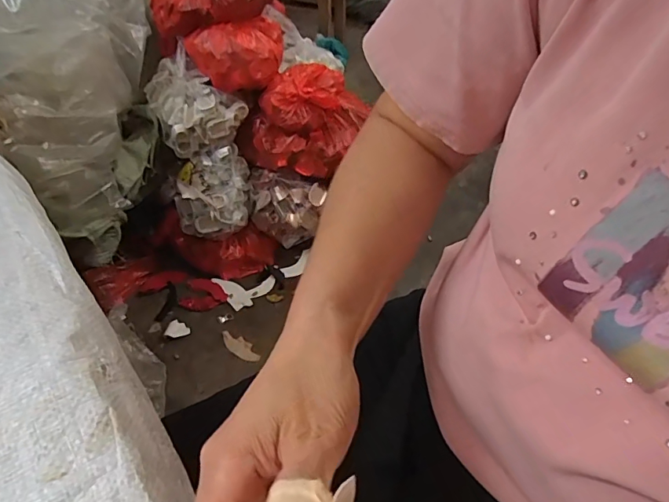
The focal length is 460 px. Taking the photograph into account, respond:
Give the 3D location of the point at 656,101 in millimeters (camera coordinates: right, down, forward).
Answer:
(115, -54, 171)

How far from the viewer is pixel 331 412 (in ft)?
0.609

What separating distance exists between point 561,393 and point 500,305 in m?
0.051

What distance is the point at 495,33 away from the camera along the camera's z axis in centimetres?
22.9

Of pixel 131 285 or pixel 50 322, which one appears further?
pixel 131 285

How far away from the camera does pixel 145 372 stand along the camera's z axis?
87.4cm

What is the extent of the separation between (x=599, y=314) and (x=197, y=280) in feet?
3.446

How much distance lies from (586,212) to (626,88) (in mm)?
48

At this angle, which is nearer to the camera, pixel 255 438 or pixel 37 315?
pixel 255 438

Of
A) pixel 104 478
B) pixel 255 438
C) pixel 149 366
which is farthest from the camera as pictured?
pixel 149 366

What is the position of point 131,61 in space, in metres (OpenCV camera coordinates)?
(-0.457, -0.424, 1.019)

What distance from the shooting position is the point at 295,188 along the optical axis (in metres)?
1.111

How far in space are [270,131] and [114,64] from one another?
347 millimetres

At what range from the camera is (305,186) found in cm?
111.8

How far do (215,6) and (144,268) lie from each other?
2.022 feet

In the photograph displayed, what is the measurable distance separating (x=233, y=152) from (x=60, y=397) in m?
0.924

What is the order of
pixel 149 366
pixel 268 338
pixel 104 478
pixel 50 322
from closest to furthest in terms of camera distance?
1. pixel 104 478
2. pixel 50 322
3. pixel 149 366
4. pixel 268 338

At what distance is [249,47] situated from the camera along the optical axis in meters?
1.002

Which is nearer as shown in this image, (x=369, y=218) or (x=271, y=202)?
(x=369, y=218)

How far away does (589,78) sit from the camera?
0.189 meters

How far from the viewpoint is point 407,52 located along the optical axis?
0.893ft

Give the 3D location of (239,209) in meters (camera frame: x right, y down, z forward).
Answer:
(-0.229, -0.100, 1.101)

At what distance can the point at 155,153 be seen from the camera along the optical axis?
1046 millimetres
